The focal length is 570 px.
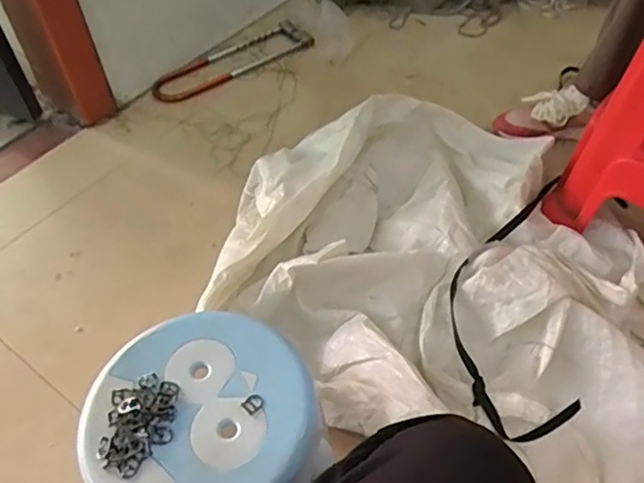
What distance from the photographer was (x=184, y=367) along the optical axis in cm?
59.4

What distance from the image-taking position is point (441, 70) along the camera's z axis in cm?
124.6

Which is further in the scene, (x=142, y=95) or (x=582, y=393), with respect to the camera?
(x=142, y=95)

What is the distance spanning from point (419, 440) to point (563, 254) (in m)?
0.60

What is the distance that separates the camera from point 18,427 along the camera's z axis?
772 mm

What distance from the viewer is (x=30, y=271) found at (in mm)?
921

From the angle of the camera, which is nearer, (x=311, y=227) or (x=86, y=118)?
(x=311, y=227)

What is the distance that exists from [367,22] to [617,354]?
37.86 inches

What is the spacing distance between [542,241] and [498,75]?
50.6 cm

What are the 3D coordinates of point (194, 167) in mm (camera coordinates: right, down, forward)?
(-238, -139, 1065)

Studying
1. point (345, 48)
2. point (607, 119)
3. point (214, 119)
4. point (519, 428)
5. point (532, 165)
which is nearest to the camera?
point (519, 428)

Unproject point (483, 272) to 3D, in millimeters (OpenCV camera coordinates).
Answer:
(222, 43, 785)

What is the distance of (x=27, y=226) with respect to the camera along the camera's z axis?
37.67 inches

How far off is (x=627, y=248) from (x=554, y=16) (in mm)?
742

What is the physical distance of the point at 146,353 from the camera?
0.60 metres

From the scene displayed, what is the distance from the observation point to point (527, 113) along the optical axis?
3.511 ft

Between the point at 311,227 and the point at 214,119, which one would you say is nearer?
the point at 311,227

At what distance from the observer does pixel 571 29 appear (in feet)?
4.39

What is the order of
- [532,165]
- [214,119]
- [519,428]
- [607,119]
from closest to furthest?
[519,428] → [607,119] → [532,165] → [214,119]

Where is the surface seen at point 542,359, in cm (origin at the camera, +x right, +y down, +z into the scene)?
(28.8, 15.4, 74.3)

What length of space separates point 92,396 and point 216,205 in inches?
19.26

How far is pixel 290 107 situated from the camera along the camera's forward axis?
1.18 m

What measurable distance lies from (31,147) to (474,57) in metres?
0.96
